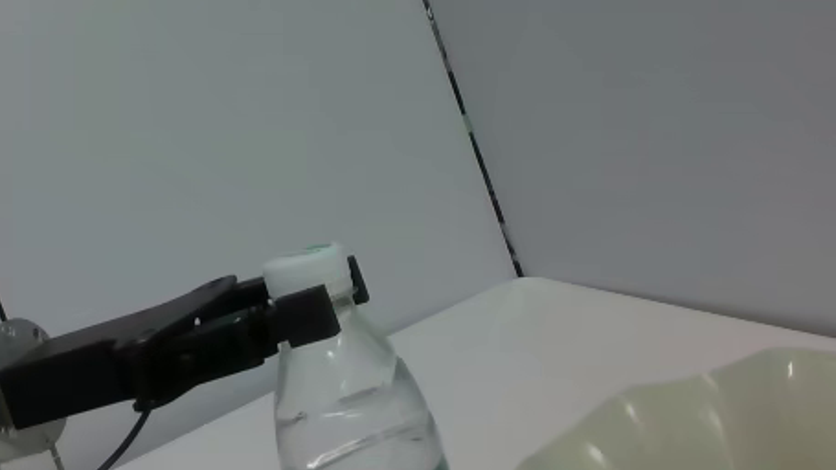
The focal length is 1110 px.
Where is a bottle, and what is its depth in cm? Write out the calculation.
Location: (361, 450)
Edge pixels: (277, 427), (416, 386)
Apparent size = sqrt((416 - 277)^2 + (427 - 386)^2) = 145 px
True size ≈ 5.4 cm
Distance from the camera = focal length * true size / apparent size = 1110 * 5.4 / 145 = 41.3 cm
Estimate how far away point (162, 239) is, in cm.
87.0
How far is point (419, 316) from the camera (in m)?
0.92
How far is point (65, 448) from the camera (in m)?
0.85
